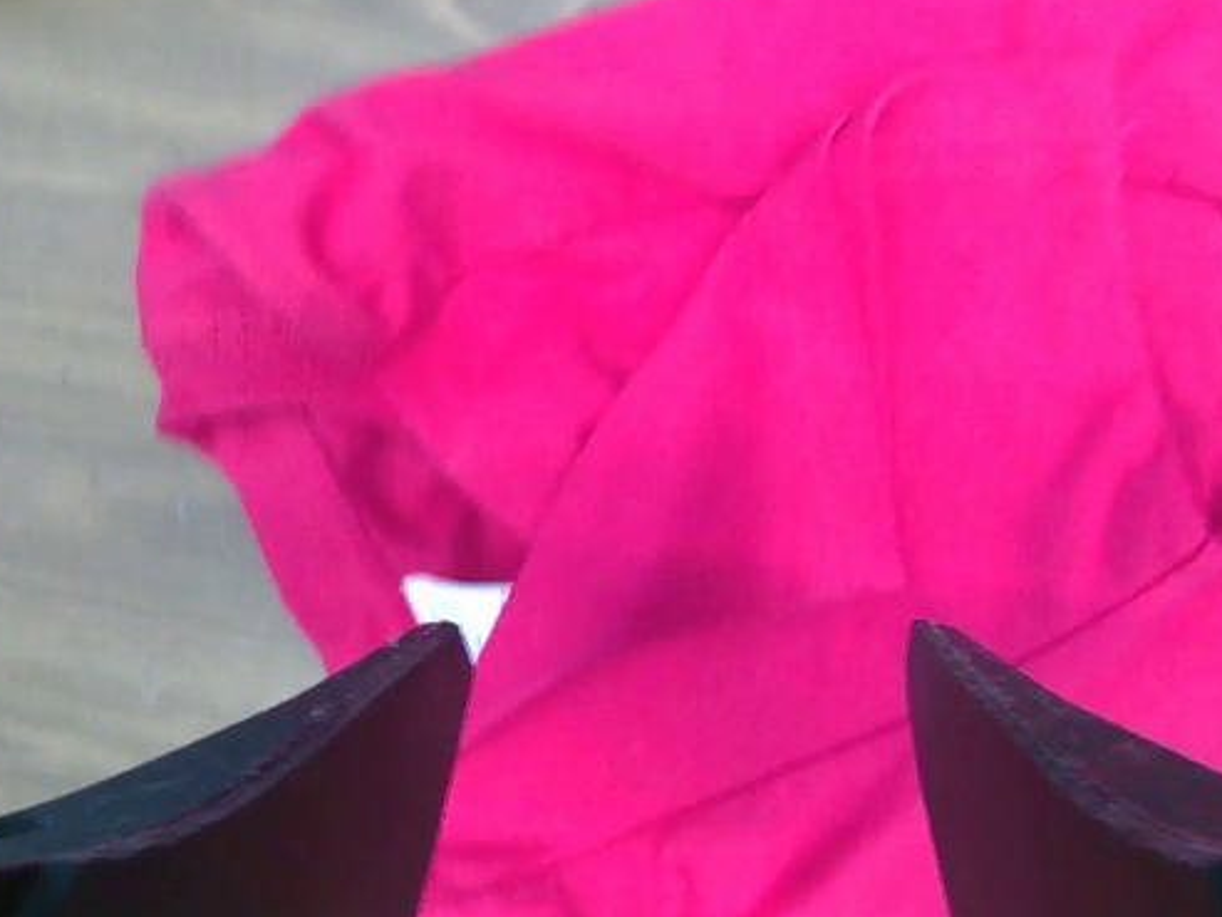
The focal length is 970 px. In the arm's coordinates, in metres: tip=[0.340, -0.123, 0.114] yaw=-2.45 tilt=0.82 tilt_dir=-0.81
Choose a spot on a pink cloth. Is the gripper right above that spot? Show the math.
Pink cloth: pixel (1017, 286)
Where the gripper would land: (725, 580)
Error right in the image ≈ 0.067 m
Error up in the image ≈ 0.068 m
Image right, in the arm's axes = (cos(yaw), sin(yaw)) = (cos(-2.45), sin(-2.45)) = (-0.770, -0.638)
Image up, in the arm's axes = (-sin(yaw), cos(yaw)) = (0.638, -0.770)
Move = error right × image right + error up × image up = 0.067 × (-0.770, -0.638) + 0.068 × (0.638, -0.770) = (-0.008, -0.095) m
Target = tip + move = (0.340, -0.123) + (-0.008, -0.095) = (0.332, -0.218) m
Length of the move = √((-0.008)² + (-0.095)²) = 0.095 m
Lined up (within 0.02 m)? 0.095 ≥ 0.02, so no
